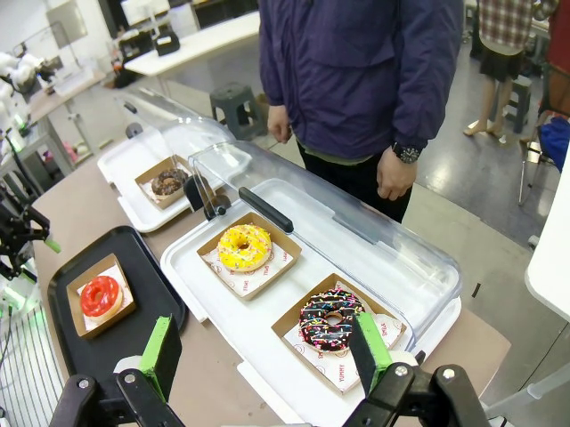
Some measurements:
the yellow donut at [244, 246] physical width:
93 millimetres
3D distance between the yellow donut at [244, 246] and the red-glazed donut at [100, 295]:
293 millimetres
